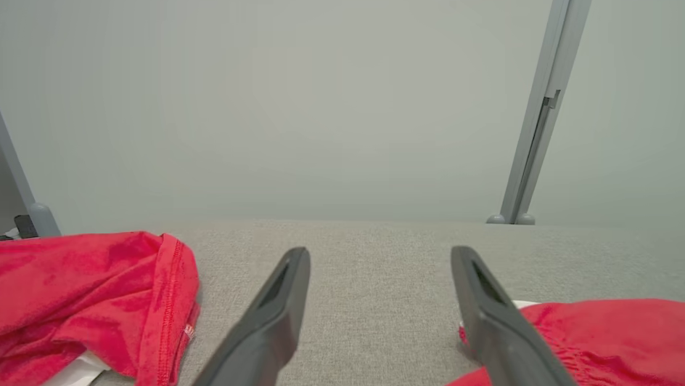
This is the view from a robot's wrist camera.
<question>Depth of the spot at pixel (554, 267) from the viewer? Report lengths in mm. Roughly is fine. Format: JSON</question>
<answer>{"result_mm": 342}</answer>
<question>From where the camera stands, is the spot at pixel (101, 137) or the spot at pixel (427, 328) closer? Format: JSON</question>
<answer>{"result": "spot at pixel (427, 328)"}</answer>
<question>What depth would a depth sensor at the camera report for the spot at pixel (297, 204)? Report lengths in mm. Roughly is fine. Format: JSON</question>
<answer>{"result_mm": 759}</answer>
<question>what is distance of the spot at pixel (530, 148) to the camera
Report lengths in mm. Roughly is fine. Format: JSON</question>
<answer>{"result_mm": 690}</answer>
